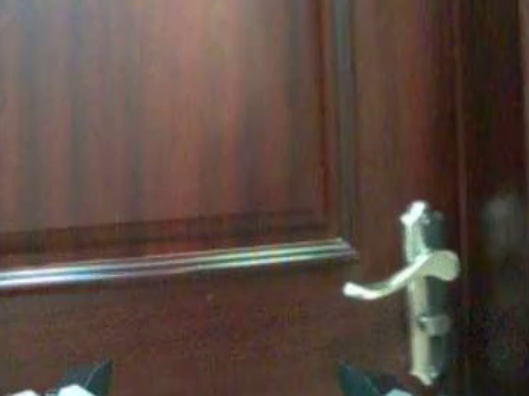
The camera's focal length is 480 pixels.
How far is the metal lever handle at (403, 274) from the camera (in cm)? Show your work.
Physical size ≈ 12.3 cm
Endpoints: (344, 290), (457, 261)
Apparent size = √((457 - 344)² + (290 - 261)²) = 117 px
Depth = focal length · physical size / apparent size = 480 · 12.3 / 117 = 50.5 cm
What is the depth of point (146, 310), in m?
0.524
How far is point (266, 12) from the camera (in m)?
0.535
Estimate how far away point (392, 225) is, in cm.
53.7
